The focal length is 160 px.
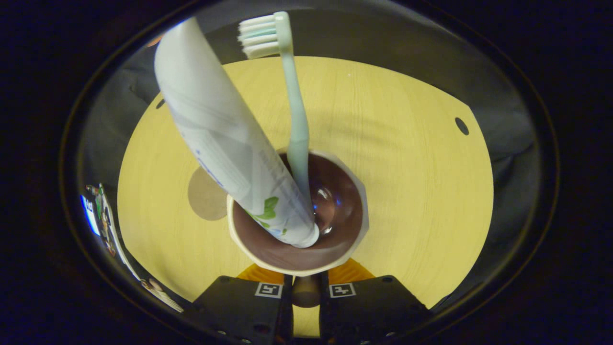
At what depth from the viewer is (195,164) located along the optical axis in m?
0.199

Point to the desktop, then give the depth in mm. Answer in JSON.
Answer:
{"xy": [407, 158], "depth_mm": 196}

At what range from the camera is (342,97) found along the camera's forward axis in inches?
8.74

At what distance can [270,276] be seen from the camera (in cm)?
7.7

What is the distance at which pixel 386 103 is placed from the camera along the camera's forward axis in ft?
0.720

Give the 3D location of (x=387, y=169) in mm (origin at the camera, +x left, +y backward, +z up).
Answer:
(-111, -193, 11)

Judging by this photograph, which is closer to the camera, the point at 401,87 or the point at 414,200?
the point at 414,200

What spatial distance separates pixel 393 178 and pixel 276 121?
0.635 feet

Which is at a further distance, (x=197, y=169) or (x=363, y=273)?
(x=197, y=169)

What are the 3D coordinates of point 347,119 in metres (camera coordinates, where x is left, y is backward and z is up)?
(-0.060, -0.211, 0.097)

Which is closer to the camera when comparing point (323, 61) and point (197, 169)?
point (197, 169)

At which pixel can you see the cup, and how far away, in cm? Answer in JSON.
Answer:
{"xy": [352, 184], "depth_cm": 8.6}

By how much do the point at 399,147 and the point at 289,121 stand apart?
0.564 feet

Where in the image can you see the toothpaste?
(225, 139)

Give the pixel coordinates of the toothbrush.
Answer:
(294, 115)

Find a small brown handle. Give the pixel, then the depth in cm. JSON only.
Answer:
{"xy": [305, 291], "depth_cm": 6.4}

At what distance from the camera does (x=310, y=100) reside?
8.68 inches

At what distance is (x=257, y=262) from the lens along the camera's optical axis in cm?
6.6

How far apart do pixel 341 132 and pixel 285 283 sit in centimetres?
20.8

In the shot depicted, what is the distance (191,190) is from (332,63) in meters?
0.399

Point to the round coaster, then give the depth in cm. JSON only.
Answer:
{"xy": [203, 193], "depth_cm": 18.9}

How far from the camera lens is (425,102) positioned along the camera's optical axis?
223mm

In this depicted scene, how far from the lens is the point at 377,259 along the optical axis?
0.165 m
